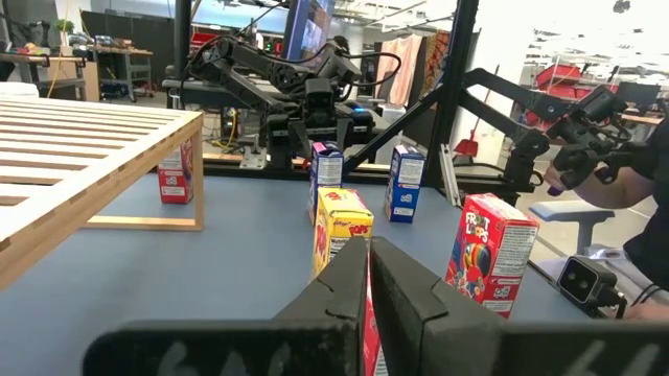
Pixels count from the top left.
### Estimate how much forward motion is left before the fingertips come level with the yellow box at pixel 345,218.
~181 millimetres

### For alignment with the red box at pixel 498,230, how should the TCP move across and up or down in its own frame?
Right: 152 millimetres, then down: 98 millimetres

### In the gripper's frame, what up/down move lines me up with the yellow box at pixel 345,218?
Down: 71 millimetres

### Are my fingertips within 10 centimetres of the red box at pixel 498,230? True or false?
False

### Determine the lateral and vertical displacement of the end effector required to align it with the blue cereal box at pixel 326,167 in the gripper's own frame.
Left: 27 millimetres, then down: 82 millimetres

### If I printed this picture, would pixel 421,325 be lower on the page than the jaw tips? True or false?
True

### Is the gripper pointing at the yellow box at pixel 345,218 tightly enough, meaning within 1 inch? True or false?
False

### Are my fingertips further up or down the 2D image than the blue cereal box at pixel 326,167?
Down

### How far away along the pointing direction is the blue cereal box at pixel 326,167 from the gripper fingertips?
~386 millimetres

